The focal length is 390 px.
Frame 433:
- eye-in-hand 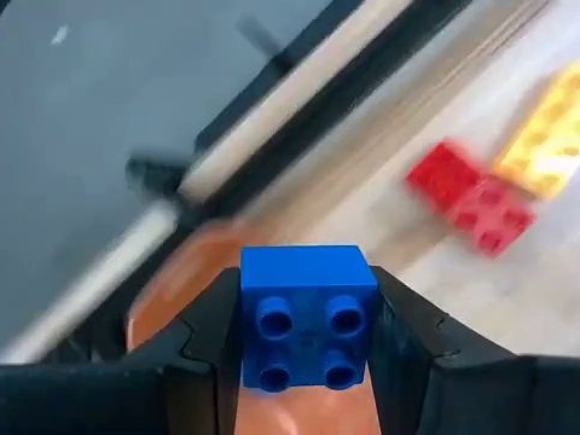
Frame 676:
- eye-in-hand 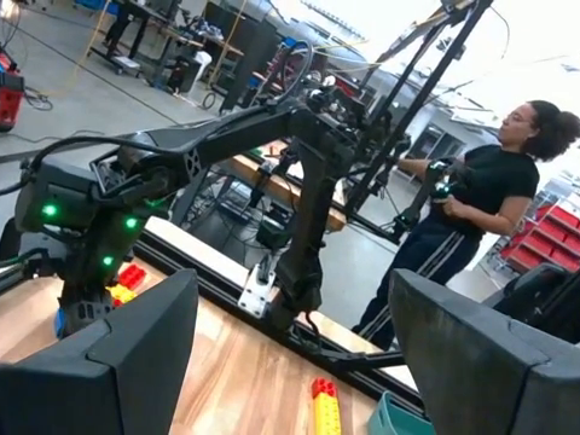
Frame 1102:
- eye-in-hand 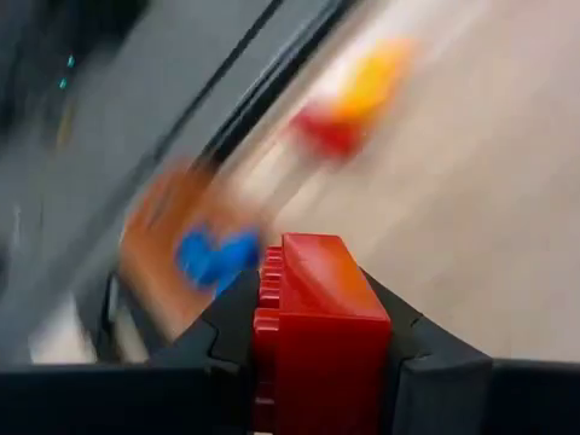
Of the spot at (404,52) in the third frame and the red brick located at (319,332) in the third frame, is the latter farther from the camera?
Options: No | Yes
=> No
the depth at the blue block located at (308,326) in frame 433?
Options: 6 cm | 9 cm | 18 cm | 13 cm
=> 9 cm
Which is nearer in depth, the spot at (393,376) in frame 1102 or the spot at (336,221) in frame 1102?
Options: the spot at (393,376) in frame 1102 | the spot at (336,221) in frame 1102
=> the spot at (393,376) in frame 1102
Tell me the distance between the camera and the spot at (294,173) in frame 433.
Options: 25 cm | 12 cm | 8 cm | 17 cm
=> 25 cm
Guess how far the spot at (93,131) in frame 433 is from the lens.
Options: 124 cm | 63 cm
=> 124 cm
